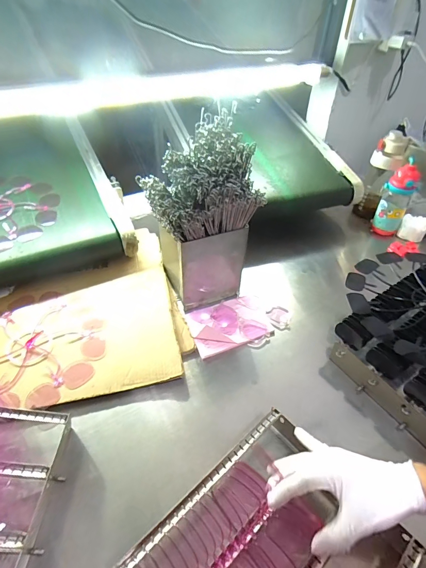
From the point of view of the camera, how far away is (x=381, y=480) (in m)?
0.36

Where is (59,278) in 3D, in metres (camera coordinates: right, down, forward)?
(-0.379, -0.013, 0.782)

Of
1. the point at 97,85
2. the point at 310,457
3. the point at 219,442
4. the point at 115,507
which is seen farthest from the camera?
the point at 97,85

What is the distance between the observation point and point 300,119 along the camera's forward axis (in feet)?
3.75

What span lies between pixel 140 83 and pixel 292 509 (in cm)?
163.5

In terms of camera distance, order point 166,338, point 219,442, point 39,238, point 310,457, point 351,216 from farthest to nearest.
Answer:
point 351,216
point 39,238
point 166,338
point 219,442
point 310,457

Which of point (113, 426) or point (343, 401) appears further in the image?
point (343, 401)

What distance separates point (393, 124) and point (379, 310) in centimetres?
95.5

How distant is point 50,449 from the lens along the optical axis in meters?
0.53

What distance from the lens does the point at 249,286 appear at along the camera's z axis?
31.85 inches

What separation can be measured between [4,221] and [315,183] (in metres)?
0.84

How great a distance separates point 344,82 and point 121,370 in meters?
1.08

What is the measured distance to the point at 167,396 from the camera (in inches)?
23.43

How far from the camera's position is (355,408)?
661mm

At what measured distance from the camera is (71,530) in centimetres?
45.7

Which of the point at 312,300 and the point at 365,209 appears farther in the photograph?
the point at 365,209

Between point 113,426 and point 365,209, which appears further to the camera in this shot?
point 365,209

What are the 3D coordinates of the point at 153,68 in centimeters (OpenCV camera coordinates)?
(-24.4, -89.1, 130.5)

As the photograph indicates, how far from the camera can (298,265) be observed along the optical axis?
872 mm

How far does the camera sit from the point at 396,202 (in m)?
0.95

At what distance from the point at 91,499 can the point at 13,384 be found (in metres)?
0.26

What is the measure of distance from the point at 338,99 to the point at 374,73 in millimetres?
123

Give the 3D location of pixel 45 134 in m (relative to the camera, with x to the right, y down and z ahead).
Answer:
(-0.533, -0.476, 1.004)
